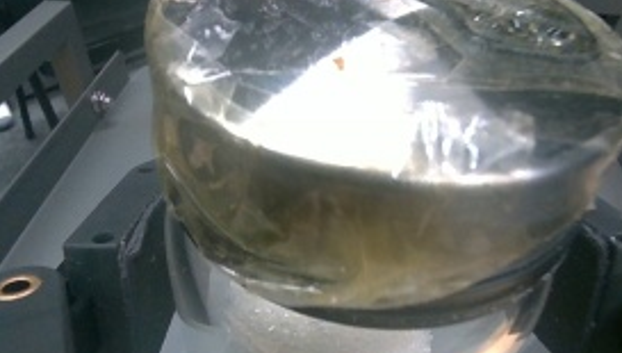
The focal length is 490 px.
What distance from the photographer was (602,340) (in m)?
0.079

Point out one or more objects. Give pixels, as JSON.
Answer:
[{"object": "clear jar", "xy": [386, 142]}]

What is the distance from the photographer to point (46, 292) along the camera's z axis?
2.57 inches

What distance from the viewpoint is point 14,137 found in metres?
1.603

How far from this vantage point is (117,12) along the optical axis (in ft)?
5.076

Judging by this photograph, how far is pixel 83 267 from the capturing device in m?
0.071
